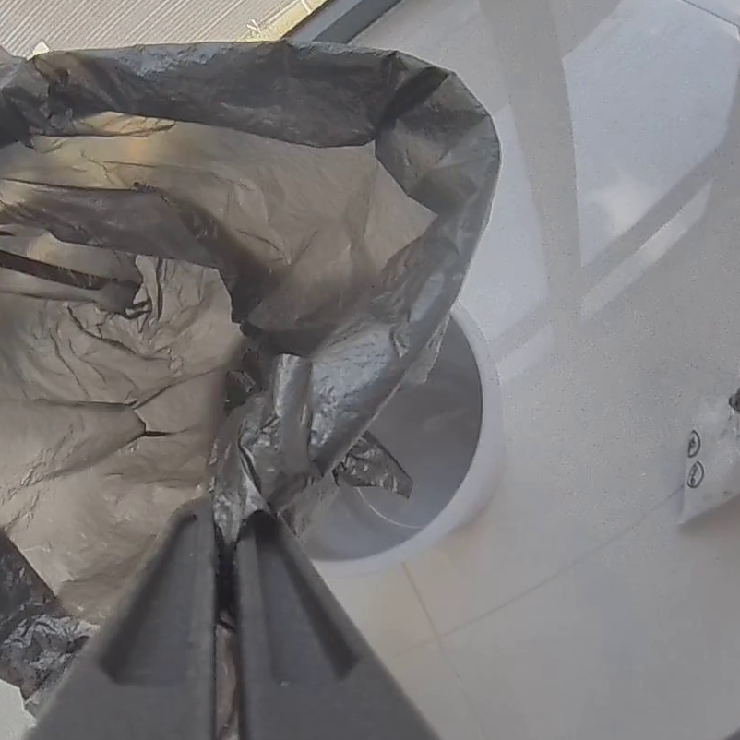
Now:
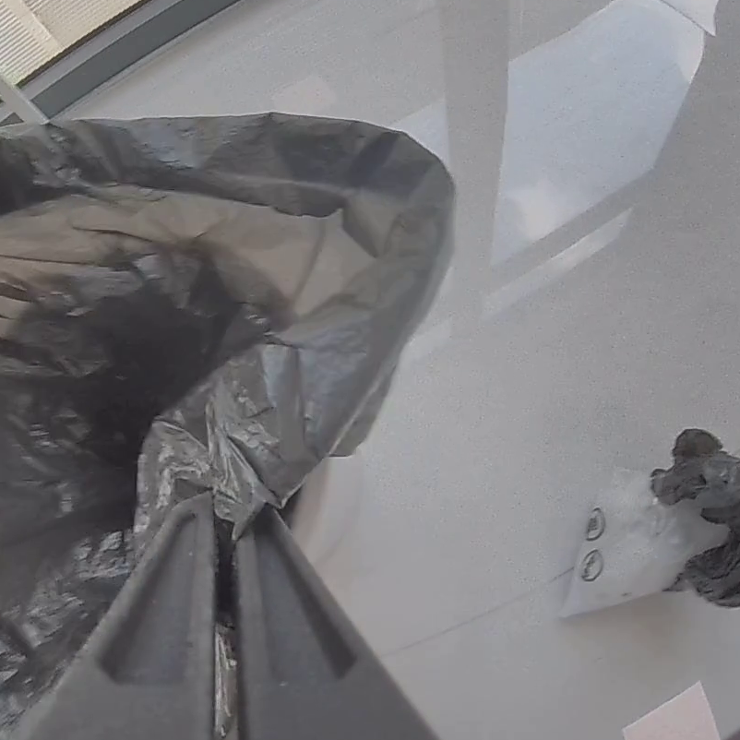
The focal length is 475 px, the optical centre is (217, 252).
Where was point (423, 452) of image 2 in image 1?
[551, 412]
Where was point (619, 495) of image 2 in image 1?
[707, 415]
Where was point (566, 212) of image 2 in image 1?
[633, 202]
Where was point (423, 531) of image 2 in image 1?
[561, 475]
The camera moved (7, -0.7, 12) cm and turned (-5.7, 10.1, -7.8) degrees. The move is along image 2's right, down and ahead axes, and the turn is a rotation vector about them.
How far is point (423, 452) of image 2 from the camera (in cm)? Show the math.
Same point in image 1: (551, 412)
Lens distortion: too large to triangulate
Depth by eye ≈ 35.8 cm
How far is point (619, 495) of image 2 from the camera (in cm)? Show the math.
Same point in image 1: (707, 415)
Lens distortion: too large to triangulate
Depth by eye ≈ 27.2 cm
